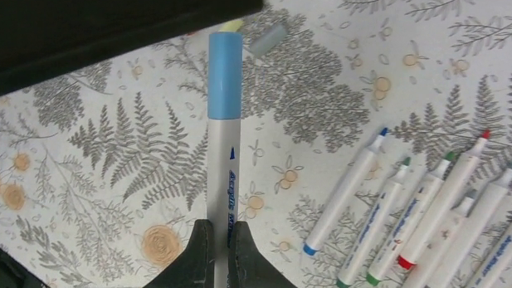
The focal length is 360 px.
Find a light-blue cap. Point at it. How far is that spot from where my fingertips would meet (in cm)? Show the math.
Where the fingertips would meet: at (224, 228), depth ≈ 14.9 cm
Light-blue cap: at (224, 41), depth ≈ 12.4 cm
Forward = object depth − fingertip depth = 12.4 − 14.9 = -2.5 cm
Right of the fingertips ≈ 0.0 cm
Down from the fingertips ≈ -6.8 cm
Distance = √(forward² + right² + down²) = √((-2.5)² + 0.0² + (-6.8)²) = 7.2 cm
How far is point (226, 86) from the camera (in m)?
0.13
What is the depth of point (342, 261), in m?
0.28
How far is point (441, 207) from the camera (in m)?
0.25
